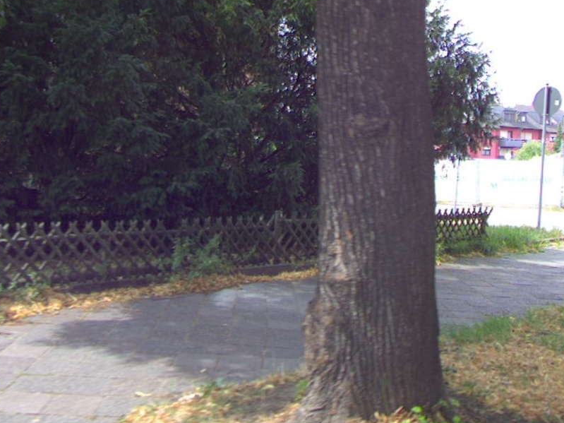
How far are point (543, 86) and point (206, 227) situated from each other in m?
9.63

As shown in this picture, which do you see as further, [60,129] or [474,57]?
[474,57]

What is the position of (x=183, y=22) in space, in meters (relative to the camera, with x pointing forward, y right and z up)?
(9.90, -1.42, 2.63)

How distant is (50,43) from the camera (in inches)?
334

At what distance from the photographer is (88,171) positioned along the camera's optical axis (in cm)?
864

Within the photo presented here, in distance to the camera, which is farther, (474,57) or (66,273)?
(474,57)

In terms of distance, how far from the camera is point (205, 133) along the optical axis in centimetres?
872

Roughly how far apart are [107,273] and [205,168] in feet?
7.63

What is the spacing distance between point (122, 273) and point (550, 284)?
5247mm

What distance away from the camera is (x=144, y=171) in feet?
29.9

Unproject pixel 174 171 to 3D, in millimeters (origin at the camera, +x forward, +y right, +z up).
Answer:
(9057, -1423, 510)

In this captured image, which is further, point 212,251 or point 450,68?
point 450,68

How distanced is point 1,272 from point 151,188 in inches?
91.4

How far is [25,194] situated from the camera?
951 centimetres

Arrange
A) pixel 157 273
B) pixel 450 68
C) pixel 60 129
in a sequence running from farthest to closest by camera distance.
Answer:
pixel 450 68
pixel 60 129
pixel 157 273

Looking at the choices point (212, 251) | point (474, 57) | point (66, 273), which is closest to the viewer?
point (66, 273)

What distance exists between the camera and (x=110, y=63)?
27.1 feet

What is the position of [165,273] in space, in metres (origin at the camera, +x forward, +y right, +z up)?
(7.19, -1.21, -0.61)

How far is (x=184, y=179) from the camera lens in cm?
874

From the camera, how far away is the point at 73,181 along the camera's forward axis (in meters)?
8.38

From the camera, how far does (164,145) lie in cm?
968

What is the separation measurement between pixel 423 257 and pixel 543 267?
5.61 ft

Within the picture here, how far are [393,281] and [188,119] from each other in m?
3.14
